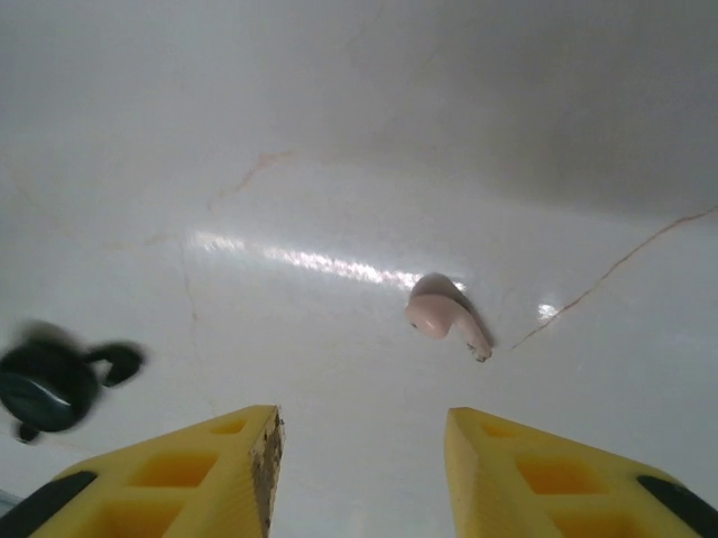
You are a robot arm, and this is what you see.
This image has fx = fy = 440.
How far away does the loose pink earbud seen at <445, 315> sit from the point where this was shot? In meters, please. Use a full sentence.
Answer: The photo places the loose pink earbud seen at <445, 315> at a depth of 0.143 m.
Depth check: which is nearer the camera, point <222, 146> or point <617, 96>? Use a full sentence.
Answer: Comparing point <222, 146> and point <617, 96>, the smaller distance from the camera belongs to point <617, 96>.
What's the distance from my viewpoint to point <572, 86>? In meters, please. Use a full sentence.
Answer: Relative to the camera, point <572, 86> sits at a depth of 0.110 m.
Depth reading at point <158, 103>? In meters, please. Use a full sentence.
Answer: The depth of point <158, 103> is 0.140 m.
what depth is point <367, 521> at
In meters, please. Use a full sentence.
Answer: Point <367, 521> sits 0.214 m from the camera.
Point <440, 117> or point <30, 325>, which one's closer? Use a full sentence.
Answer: Between point <440, 117> and point <30, 325>, the nearer to the camera turns out to be point <440, 117>.
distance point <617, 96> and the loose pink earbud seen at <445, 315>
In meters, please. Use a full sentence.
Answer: The real-world distance between point <617, 96> and the loose pink earbud seen at <445, 315> is approximately 0.077 m.
